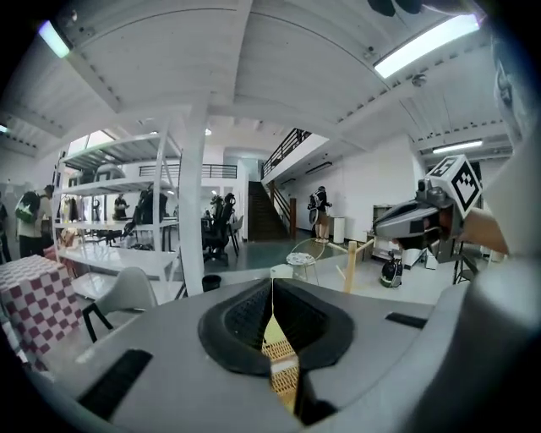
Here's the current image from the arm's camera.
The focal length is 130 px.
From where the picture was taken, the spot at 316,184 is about 4.48 m away.
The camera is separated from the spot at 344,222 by 3.14 m.
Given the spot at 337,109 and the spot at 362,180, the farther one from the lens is the spot at 362,180.
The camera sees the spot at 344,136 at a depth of 2.15 m.
